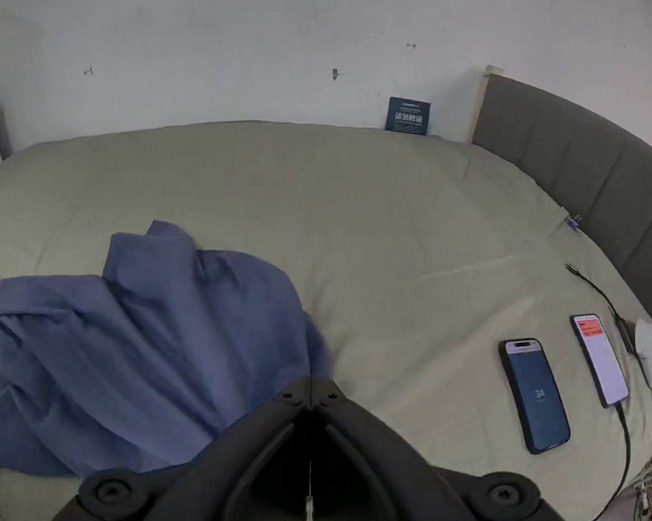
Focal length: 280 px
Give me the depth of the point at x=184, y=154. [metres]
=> Estimated at 0.624 meters.
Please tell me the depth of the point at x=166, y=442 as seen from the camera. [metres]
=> Somewhere near 0.185 meters.
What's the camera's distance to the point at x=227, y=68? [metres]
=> Somewhere near 0.810 meters.
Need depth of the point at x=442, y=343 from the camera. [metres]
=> It's about 0.306 meters away.
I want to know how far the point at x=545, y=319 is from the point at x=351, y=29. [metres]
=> Best guess: 1.017 meters.
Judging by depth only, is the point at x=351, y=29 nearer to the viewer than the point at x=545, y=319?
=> no
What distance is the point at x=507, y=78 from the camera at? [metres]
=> Somewhere near 0.739 meters.
